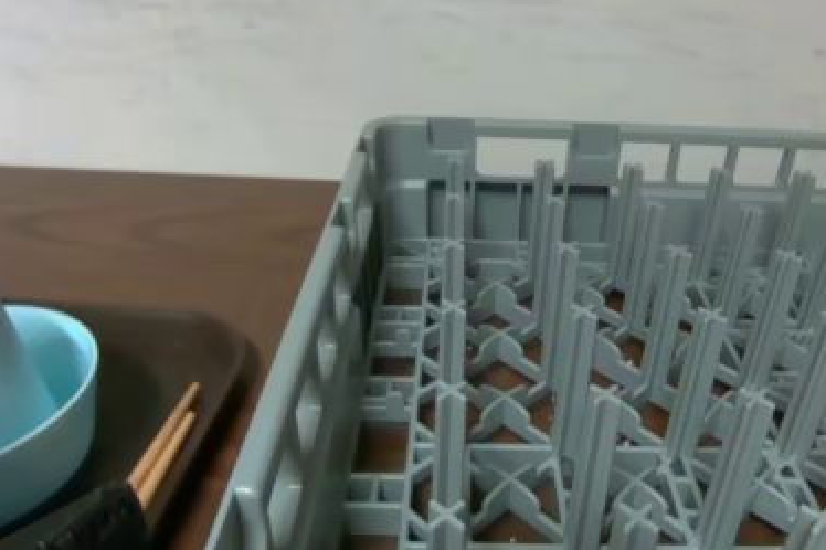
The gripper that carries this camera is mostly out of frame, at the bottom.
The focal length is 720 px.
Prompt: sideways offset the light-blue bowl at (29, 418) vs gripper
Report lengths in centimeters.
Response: 18.8 centimeters to the left

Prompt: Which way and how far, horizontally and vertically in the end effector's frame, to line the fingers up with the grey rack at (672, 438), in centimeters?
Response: 8.4 centimeters to the right, 12.9 centimeters down

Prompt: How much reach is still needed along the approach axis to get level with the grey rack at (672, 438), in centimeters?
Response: approx. 19.6 centimeters

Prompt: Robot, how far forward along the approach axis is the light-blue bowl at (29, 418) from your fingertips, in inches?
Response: approx. 6.6 inches

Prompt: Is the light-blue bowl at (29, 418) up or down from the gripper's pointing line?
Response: down

